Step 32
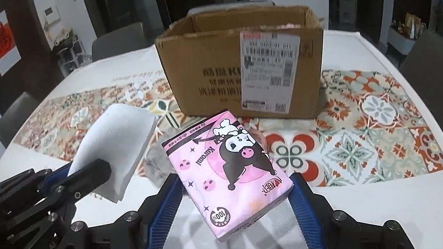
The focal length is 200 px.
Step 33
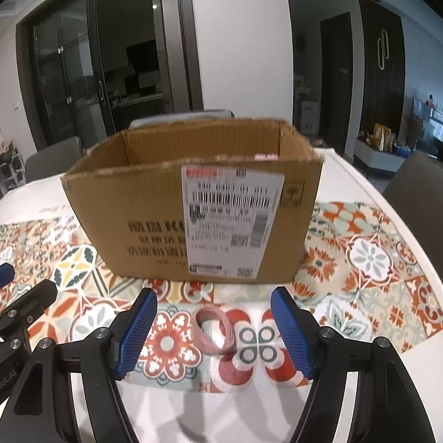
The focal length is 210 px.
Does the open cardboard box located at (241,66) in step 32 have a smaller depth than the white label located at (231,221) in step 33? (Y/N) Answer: N.
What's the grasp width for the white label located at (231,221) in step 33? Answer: 7.3cm.
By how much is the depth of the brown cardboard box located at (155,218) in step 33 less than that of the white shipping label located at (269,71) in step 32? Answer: 7.9cm.
